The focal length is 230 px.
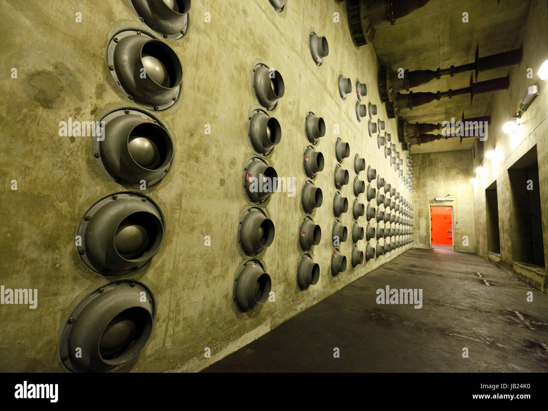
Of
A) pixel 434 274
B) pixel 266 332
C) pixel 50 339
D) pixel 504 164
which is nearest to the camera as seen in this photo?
pixel 50 339

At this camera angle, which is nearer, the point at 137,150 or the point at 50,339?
the point at 50,339

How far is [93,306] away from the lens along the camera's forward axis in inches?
44.9

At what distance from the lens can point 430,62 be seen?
755cm

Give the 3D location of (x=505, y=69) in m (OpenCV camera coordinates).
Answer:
(6.94, -4.07, 7.06)

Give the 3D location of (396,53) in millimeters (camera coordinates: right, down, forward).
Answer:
(3748, -4652, 7167)

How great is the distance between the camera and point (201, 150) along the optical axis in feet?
5.79

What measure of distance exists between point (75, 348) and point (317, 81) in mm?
3840

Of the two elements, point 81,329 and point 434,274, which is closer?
point 81,329

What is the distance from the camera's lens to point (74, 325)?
111 cm

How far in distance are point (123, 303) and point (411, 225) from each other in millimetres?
14230

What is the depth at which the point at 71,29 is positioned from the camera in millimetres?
1135

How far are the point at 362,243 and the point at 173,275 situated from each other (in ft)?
15.5

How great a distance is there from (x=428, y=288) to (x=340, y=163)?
284cm

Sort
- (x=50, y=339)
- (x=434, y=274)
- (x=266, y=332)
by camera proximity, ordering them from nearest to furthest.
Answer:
1. (x=50, y=339)
2. (x=266, y=332)
3. (x=434, y=274)

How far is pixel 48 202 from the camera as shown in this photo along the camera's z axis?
3.47 ft

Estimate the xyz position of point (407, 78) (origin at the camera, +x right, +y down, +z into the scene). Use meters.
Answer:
(4.12, -3.92, 7.26)

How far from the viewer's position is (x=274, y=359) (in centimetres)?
188

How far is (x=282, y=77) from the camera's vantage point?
2725 millimetres

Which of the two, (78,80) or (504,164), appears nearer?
(78,80)

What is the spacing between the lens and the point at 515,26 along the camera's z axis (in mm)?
5909

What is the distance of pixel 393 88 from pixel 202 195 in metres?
8.04
